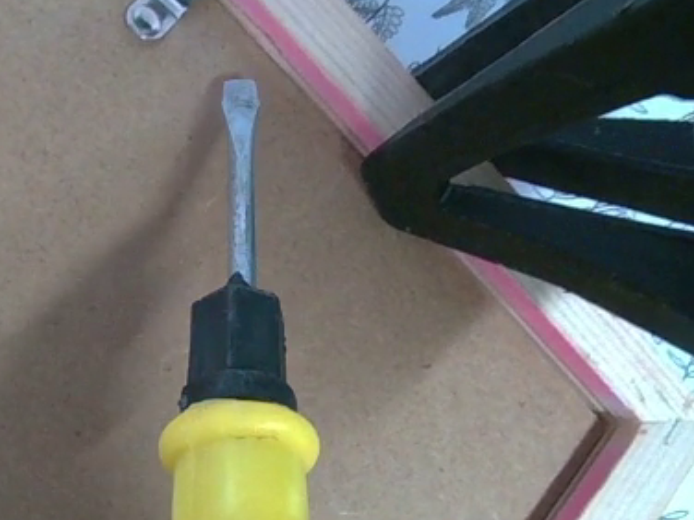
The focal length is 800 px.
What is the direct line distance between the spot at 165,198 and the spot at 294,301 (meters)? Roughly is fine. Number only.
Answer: 0.03
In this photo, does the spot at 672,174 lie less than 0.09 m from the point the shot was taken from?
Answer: Nope
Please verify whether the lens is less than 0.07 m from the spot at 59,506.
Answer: Nope
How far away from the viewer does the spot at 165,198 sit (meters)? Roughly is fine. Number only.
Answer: 0.13
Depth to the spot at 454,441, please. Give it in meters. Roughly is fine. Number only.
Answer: 0.15
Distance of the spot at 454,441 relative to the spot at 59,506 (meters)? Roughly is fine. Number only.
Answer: 0.07
